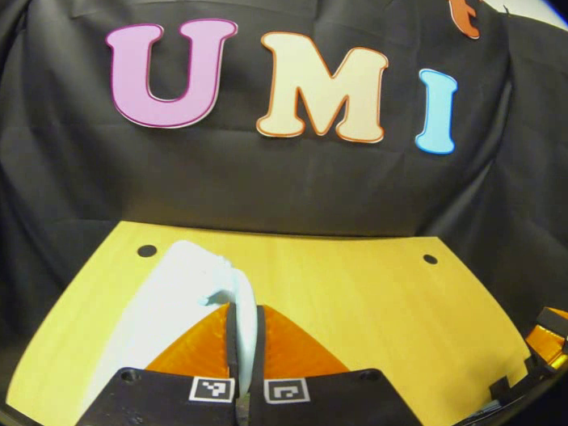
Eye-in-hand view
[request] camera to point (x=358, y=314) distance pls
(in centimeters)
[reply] 49.0
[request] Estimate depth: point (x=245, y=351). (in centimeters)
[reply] 9.2
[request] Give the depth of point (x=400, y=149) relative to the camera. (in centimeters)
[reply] 63.9
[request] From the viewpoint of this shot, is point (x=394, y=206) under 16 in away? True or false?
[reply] False
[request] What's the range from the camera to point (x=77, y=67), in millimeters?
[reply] 371
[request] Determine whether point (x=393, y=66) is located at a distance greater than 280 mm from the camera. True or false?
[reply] True
